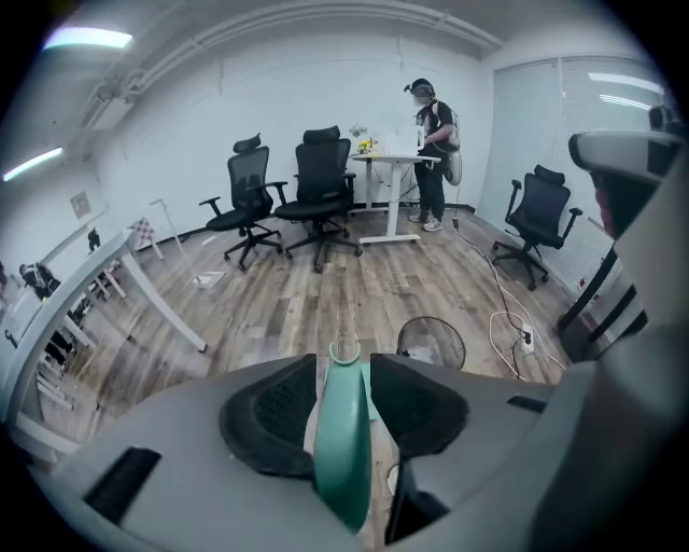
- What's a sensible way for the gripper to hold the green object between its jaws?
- Keep a steady, moderate grip on it so that it neither slips out nor gets squeezed too hard.
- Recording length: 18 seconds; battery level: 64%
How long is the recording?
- 18 seconds
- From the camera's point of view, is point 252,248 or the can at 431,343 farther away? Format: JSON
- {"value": "point 252,248"}
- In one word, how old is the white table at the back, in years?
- Unknown
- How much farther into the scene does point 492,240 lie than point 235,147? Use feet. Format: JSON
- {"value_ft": 1.1}
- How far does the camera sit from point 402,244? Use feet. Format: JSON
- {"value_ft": 5.0}
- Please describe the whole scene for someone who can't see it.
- This is a fisheye view of an indoor room with white walls and wood-look flooring, seen from a gripper. Several black office chairs stand around the room, and a person in dark clothes and a cap stands at a white table near the back wall. Cables run along the floor on the right, near a round mesh bin.
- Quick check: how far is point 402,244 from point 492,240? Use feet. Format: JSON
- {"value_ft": 4.1}
